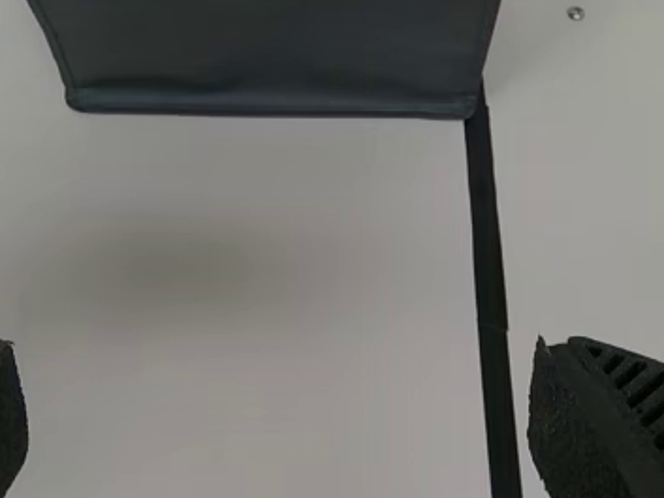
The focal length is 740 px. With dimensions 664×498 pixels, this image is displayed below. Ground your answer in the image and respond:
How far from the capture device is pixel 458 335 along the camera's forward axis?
0.463 metres

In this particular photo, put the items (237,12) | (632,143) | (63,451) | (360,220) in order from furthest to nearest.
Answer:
(632,143)
(360,220)
(237,12)
(63,451)

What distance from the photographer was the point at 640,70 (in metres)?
0.568

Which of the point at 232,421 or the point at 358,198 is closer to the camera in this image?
the point at 232,421

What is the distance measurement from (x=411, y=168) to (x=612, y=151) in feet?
0.476

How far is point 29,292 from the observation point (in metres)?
0.476

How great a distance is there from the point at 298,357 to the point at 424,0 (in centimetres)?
23.2

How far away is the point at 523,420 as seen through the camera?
1.429 ft

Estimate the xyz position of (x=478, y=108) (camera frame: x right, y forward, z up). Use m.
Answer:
(0.107, 0.549, 0.102)

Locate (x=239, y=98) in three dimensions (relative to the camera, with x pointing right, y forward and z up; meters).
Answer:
(-0.065, 0.528, 0.105)

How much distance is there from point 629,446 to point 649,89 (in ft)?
1.752

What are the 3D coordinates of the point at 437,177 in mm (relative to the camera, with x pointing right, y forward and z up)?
(73, 520, 49)

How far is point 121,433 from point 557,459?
0.374 metres

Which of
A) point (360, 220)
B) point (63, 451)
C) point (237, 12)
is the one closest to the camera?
point (63, 451)

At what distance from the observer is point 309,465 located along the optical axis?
1.390 feet

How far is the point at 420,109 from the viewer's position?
21.14 inches

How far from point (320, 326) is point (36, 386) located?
0.585 feet

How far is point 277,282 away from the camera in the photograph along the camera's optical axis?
1.574 ft

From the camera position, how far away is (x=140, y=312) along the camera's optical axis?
1.541 ft

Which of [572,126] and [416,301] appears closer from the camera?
[416,301]

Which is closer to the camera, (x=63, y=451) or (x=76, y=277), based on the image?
(x=63, y=451)

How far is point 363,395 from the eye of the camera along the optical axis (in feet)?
1.458

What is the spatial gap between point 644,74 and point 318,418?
1.181 feet
